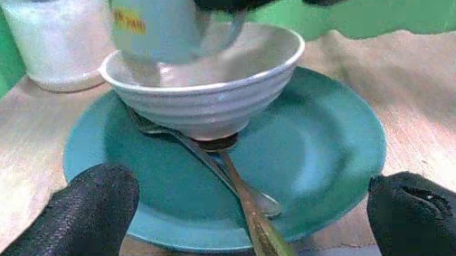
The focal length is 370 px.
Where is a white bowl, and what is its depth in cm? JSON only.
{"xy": [206, 99], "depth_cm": 22.1}
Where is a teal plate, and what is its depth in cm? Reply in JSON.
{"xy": [311, 151], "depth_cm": 27.1}
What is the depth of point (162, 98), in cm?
22.5
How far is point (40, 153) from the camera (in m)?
0.306
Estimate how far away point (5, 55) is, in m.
0.387
